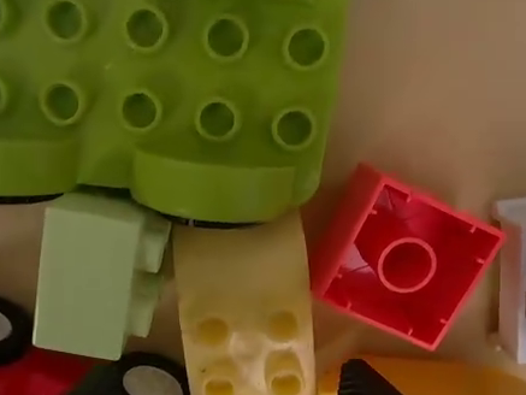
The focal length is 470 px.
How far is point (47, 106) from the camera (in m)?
0.103
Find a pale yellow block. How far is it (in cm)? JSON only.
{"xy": [248, 316], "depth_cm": 11.8}
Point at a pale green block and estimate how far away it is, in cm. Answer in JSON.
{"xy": [83, 275], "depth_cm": 10.6}
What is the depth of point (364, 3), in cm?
11.7
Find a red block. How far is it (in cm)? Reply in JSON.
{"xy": [409, 263], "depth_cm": 11.6}
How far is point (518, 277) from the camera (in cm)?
12.1
